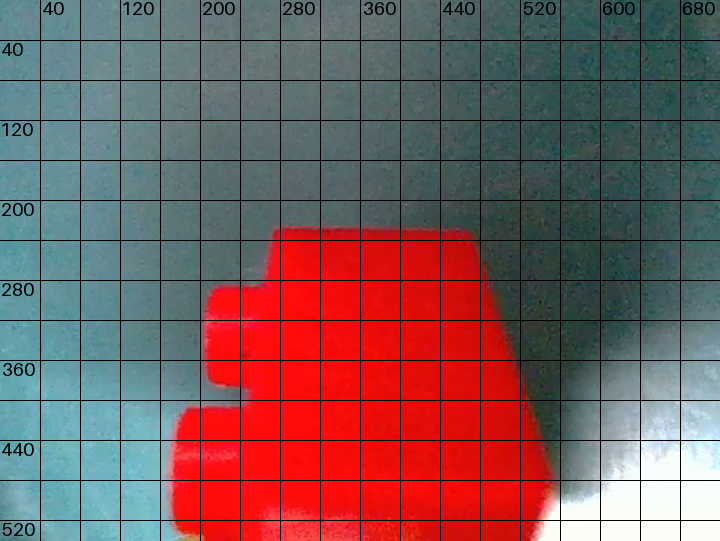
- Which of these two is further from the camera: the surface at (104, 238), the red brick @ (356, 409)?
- Looking at the surface at (104, 238) and the red brick @ (356, 409), the one further back is the surface at (104, 238).
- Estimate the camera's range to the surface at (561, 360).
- The surface at (561, 360) is at a depth of 3.6 inches.
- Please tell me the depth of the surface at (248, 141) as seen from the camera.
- Looking through the camera, the surface at (248, 141) is about 3.6 inches away.
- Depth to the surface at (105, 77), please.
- The surface at (105, 77) sits 3.6 inches from the camera.
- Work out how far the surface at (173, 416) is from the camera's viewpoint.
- In this image, the depth of the surface at (173, 416) is roughly 4.2 inches.
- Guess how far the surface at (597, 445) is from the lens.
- Seen from the camera, the surface at (597, 445) lies at a depth of 3.7 inches.
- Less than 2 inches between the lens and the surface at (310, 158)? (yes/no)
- No
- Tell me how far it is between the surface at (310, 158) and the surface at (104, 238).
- distance from the surface at (310, 158) to the surface at (104, 238) is roughly 1.4 inches
